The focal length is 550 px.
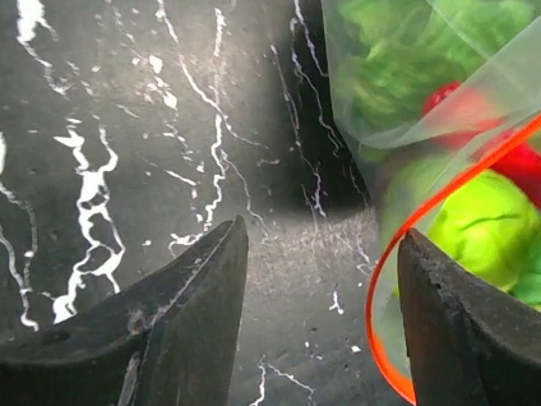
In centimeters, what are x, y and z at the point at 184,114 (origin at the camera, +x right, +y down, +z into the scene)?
(-4.8, -5.1, 32.2)

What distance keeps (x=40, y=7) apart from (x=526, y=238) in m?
0.266

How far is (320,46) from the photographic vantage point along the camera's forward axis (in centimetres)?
33.7

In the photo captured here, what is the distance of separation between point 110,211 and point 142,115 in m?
0.056

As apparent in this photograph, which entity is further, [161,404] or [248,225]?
[248,225]

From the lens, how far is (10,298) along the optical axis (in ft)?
1.019

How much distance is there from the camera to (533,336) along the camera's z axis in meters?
0.072

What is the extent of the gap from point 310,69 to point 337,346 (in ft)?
0.586

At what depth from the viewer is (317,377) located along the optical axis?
1.185 feet

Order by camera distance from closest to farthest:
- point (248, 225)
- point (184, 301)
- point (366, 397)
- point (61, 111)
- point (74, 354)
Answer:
point (74, 354) < point (184, 301) < point (61, 111) < point (248, 225) < point (366, 397)

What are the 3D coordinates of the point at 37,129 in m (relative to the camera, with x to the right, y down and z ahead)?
(-0.122, -0.040, 0.304)

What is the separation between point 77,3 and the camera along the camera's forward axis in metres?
0.301

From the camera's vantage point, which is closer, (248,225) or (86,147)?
(86,147)

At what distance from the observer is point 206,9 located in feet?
1.044

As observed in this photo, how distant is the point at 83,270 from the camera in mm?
318

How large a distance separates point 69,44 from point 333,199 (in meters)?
0.177

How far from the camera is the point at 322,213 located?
1.148ft

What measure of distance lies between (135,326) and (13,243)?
253 millimetres

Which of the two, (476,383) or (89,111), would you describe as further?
(89,111)

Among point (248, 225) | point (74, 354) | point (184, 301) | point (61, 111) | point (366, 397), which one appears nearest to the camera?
point (74, 354)

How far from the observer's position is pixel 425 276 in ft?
0.339

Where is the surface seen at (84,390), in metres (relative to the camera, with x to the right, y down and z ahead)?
(-0.018, 0.018, 0.058)

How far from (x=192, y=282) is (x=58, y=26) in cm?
24.6
